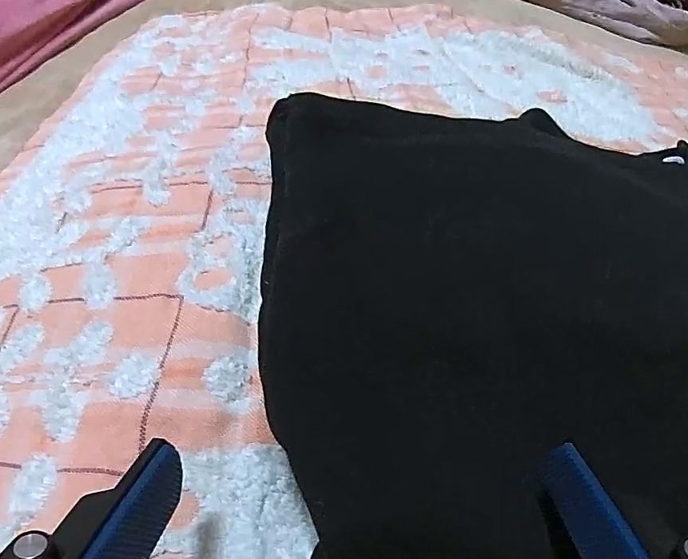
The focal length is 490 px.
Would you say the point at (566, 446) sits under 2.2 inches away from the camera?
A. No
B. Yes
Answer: A.
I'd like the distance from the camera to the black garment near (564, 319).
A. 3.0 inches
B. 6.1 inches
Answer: B.
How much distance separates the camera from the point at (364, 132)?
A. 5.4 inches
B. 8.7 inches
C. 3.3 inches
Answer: B.
